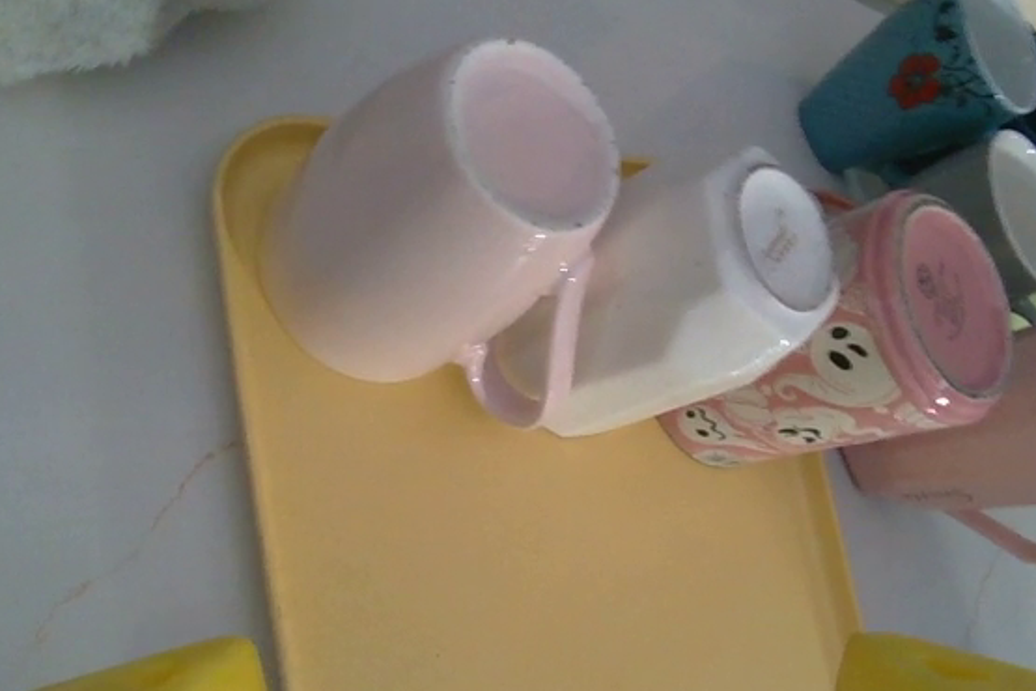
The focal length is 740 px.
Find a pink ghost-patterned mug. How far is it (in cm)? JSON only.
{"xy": [908, 357], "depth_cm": 23.6}
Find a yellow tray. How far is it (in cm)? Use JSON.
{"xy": [551, 641], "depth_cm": 27.1}
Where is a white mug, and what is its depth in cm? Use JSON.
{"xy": [714, 279], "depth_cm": 20.2}
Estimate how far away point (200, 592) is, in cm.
21.1
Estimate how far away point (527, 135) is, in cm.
17.7
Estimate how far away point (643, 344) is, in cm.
22.4
